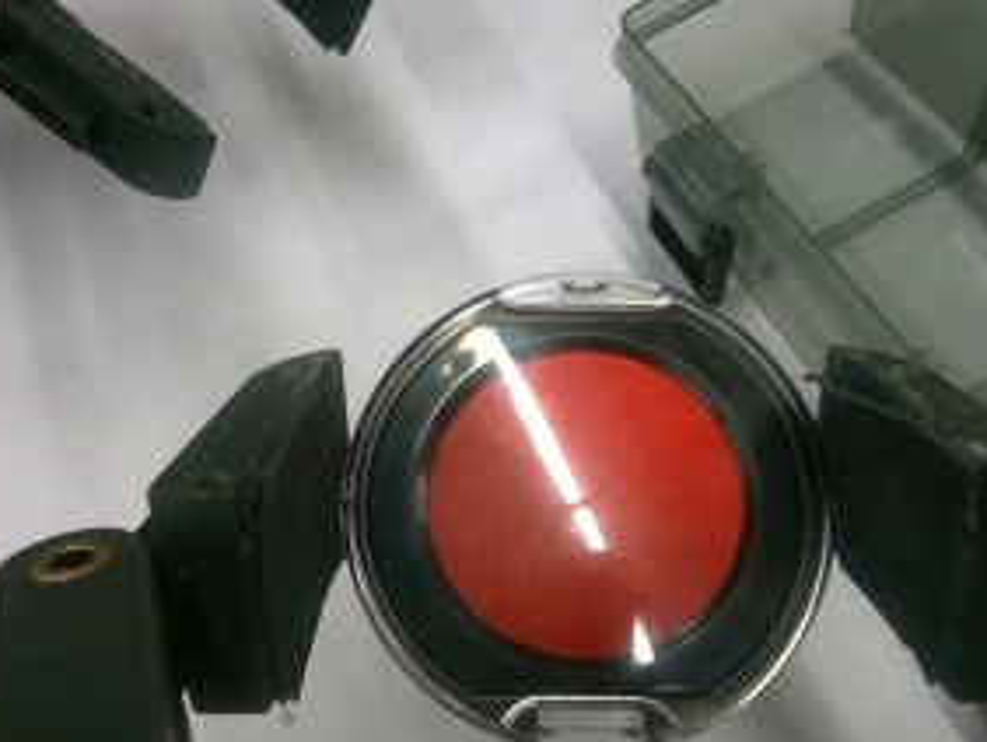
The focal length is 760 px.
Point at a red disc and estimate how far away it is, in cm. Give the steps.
Location: (586, 498)
Edge pixels: (427, 497), (742, 511)
Apparent span = sqrt((742 - 427)^2 + (511 - 497)^2) = 315 px
Actual span: about 3.7 cm
Depth = focal length * actual span / apparent span = 760 * 3.7 / 315 = 8.9 cm
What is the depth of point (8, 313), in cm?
22.5
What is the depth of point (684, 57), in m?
0.17
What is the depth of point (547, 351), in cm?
9.3
